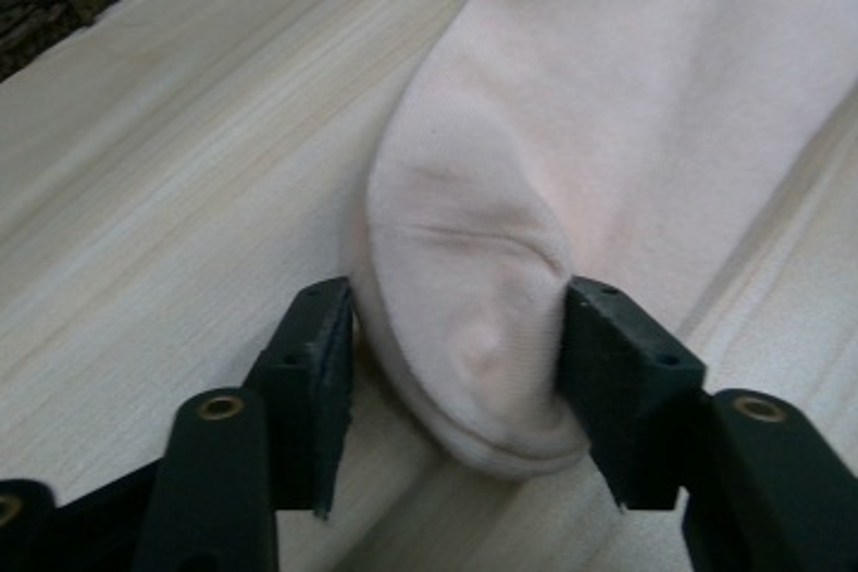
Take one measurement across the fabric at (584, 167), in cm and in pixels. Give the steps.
Physical span ≈ 8.2 cm
Edges: (430, 58), (721, 264)
Apparent span = √((721 - 430)² + (264 - 58)²) = 357 px
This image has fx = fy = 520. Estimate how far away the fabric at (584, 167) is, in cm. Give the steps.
Depth = focal length · physical span / apparent span = 520 · 8.2 / 357 = 11.9 cm
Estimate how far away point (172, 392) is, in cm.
11.0
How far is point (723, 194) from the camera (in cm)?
11.6
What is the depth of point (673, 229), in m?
0.111
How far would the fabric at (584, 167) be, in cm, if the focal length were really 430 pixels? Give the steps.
Depth = focal length · physical span / apparent span = 430 · 8.2 / 357 = 9.9 cm
